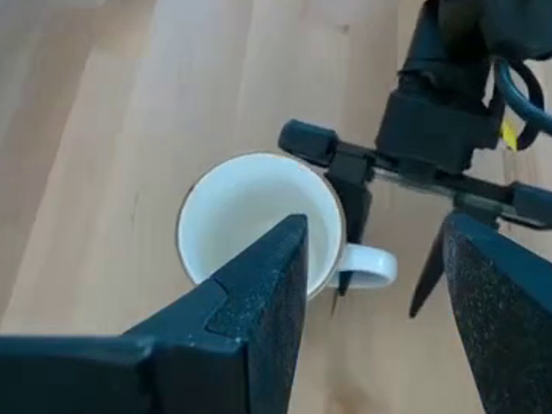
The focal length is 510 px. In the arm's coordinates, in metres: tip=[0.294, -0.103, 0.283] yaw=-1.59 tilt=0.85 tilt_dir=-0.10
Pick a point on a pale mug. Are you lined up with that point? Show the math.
Pale mug: at (262, 187)
Going straight down, the gripper lands at: (304, 363)
Error right in the picture ≈ -0.033 m
Error up in the picture ≈ 0.084 m
Picture right, in the arm's axes = (cos(yaw), sin(yaw)) = (cos(-1.59), sin(-1.59)) = (-0.019, -1.000)
Picture up, in the arm's axes = (-sin(yaw), cos(yaw)) = (1.000, -0.019)
Move = error right × picture right + error up × picture up = -0.033 × (-0.019, -1.000) + 0.084 × (1.000, -0.019) = (0.085, 0.031) m
Target = tip + move = (0.294, -0.103) + (0.085, 0.031) = (0.379, -0.072) m
Distance to move = √(0.085² + 0.031²) = 0.090 m
Lined up (within 0.02 m)? 0.090 ≥ 0.02, so no
